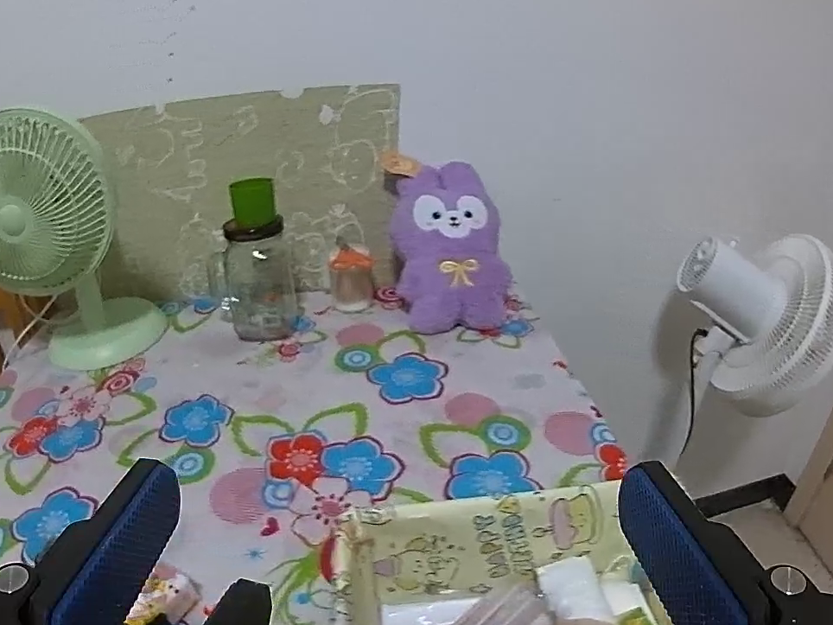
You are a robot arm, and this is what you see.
(1) A helper must lay a rope straight from the camera to one object. Which requires the longest rope, the purple plush rabbit or the green desk fan?
Solution: the purple plush rabbit
(2) To slide the green desk fan toward the centre of the photo, which side of it should you push on, right or left?
Solution: left
(3) To reach the purple plush rabbit starting at the green desk fan, which would be the wrong way to move in the image, right or left?
Solution: left
